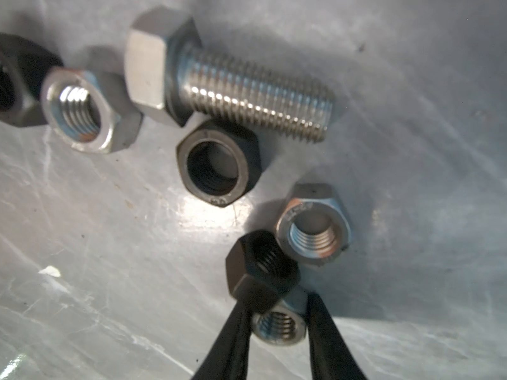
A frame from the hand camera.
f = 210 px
The camera is separated from the silver nut at <280, 325> by 88 mm.
The camera is separated from the black nut at <261, 266> by 70 mm.
The left/right gap between the gripper fingers and the black nut at <261, 266> measures 5 mm left.
